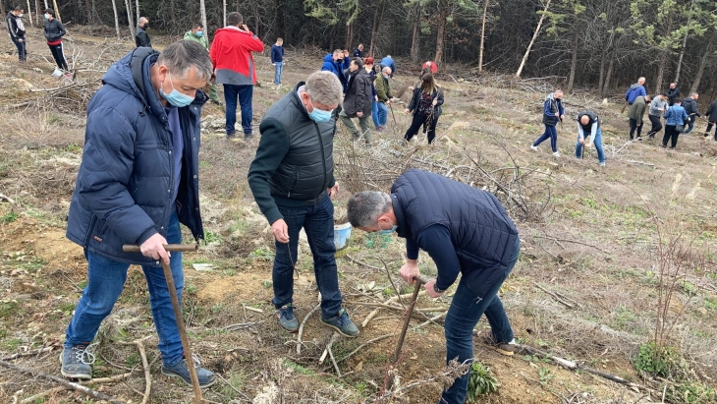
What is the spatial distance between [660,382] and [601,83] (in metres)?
22.4

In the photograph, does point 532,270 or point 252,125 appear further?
point 252,125

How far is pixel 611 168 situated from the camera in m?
10.9

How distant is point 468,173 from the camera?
7266 mm

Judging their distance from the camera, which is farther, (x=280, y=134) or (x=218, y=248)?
(x=218, y=248)

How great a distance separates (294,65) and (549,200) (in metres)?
18.7

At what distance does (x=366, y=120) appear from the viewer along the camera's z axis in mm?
9062

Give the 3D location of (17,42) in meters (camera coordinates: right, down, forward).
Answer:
(-8.55, -3.99, 11.98)

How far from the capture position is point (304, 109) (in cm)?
283

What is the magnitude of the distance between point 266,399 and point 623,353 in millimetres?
2707

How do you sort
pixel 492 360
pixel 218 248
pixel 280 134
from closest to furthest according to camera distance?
pixel 280 134 → pixel 492 360 → pixel 218 248

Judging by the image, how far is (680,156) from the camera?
42.4 ft

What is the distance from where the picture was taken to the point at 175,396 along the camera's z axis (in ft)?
8.67

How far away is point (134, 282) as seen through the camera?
12.7 feet

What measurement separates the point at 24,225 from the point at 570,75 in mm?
24054

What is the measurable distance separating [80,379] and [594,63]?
26783mm

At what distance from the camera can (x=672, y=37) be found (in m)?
19.3

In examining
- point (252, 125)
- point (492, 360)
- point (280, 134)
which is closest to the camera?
point (280, 134)

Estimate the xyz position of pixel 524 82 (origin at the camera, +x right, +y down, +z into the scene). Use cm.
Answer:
(776, -558, 2227)

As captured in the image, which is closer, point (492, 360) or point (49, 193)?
point (492, 360)

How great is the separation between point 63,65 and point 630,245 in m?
12.8

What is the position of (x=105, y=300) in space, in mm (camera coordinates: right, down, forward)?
(-1260, 489, 2381)

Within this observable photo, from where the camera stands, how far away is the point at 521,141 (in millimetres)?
12555
